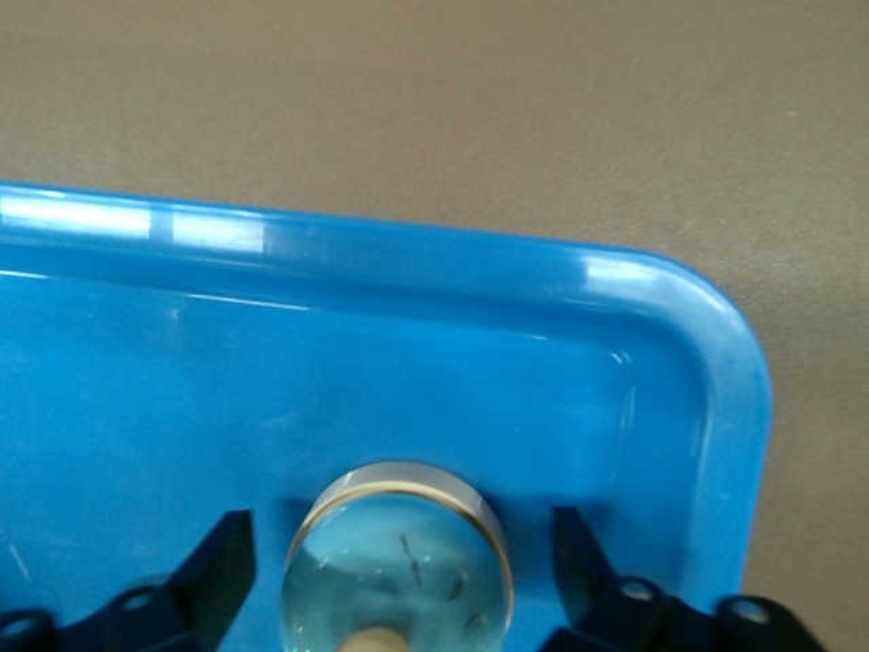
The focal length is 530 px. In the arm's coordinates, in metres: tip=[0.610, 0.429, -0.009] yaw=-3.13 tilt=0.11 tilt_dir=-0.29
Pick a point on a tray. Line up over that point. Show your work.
Tray: at (207, 359)
Where the gripper would land: (403, 519)
Gap right in the image ≈ -0.055 m
Gap up in the image ≈ 0.053 m
Image right, in the arm's axes = (cos(yaw), sin(yaw)) = (cos(-3.13), sin(-3.13)) = (-1.000, -0.012)
Image up, in the arm's axes = (-sin(yaw), cos(yaw)) = (0.012, -1.000)
Move = gap right × image right + gap up × image up = -0.055 × (-1.000, -0.012) + 0.053 × (0.012, -1.000) = (0.056, -0.052) m
Goal = tip + move = (0.610, 0.429) + (0.056, -0.052) = (0.666, 0.377) m
Distance to move = √(0.056² + (-0.052)²) = 0.076 m
Lined up before the move (within 0.02 m)? 0.076 ≥ 0.02, so no
